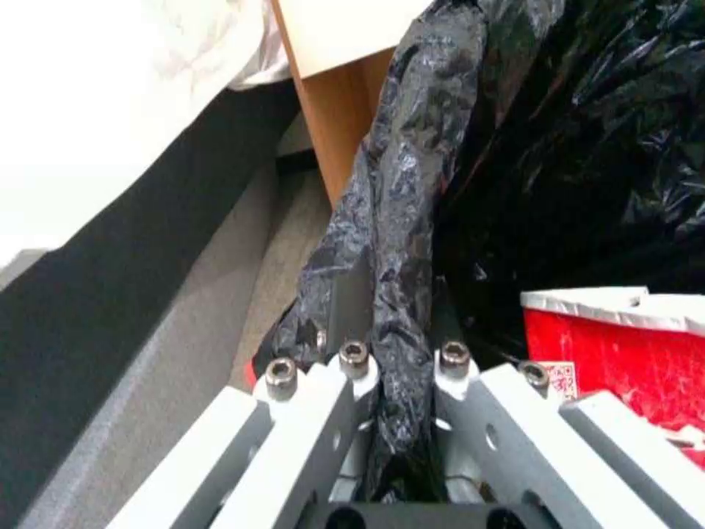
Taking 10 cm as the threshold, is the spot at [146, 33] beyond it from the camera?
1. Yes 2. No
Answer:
1. Yes
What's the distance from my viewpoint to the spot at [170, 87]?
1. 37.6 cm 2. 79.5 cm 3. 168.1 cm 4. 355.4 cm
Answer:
1. 37.6 cm
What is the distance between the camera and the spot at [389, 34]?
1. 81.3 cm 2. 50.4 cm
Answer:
2. 50.4 cm
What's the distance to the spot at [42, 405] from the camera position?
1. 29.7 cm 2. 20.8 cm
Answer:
1. 29.7 cm
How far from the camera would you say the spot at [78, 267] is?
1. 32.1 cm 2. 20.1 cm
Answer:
1. 32.1 cm
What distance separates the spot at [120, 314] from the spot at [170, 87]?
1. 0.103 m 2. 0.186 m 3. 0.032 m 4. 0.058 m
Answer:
2. 0.186 m
